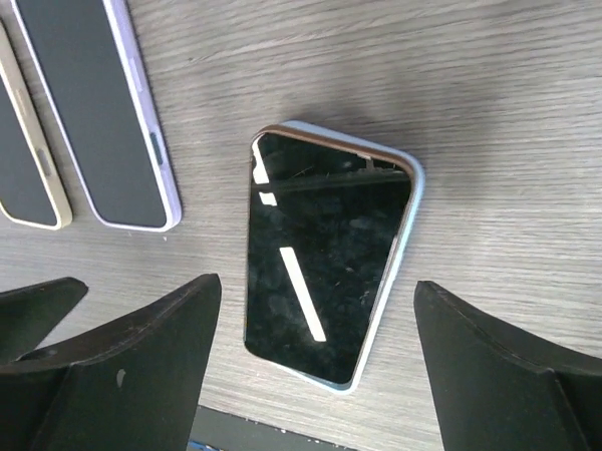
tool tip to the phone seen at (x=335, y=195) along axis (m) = 0.05
